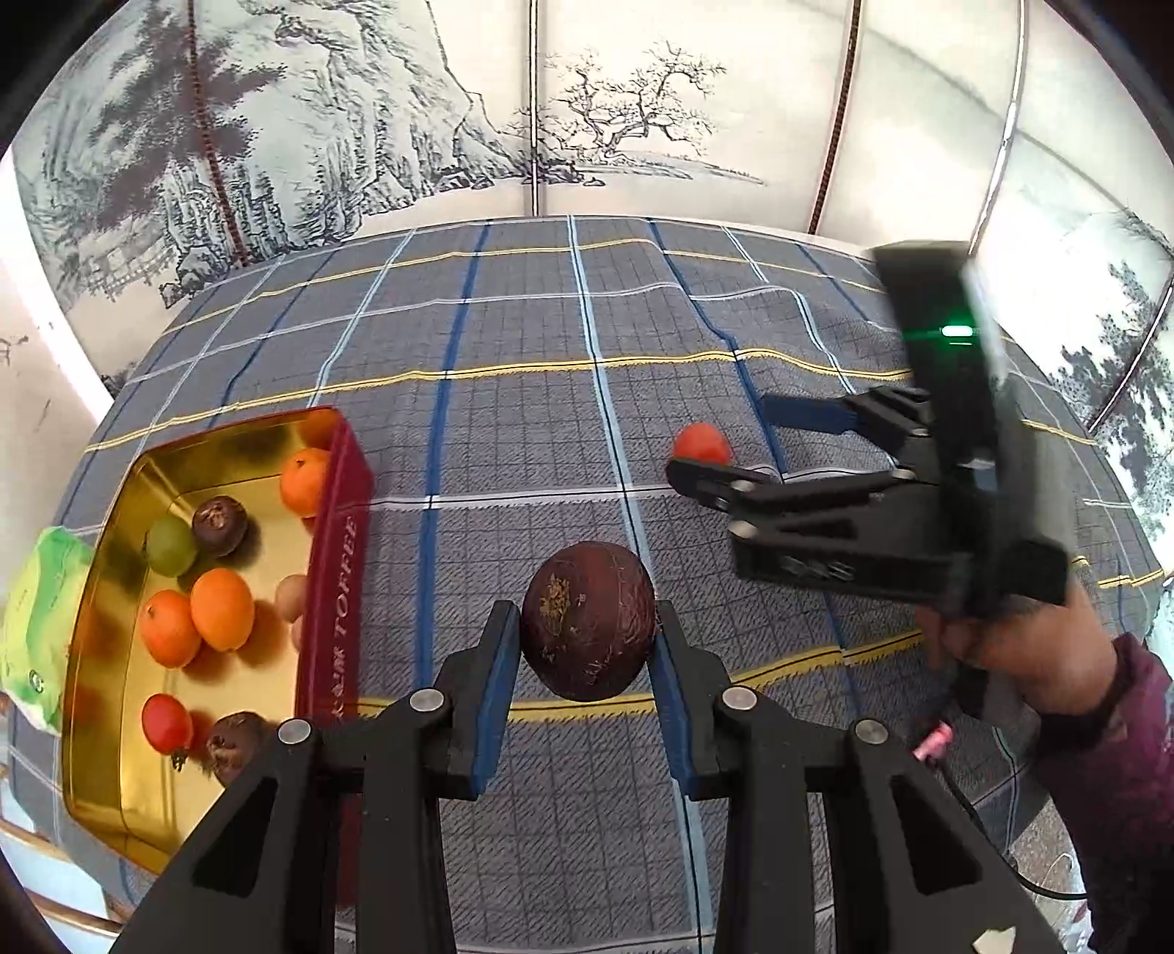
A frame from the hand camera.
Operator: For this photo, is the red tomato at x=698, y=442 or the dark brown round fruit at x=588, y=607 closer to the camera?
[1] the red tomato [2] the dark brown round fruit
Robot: [2]
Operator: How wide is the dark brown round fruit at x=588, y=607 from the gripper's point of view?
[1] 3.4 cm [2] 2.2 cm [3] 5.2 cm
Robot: [1]
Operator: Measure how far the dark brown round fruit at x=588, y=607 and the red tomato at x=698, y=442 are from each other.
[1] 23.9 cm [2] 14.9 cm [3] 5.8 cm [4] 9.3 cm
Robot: [2]
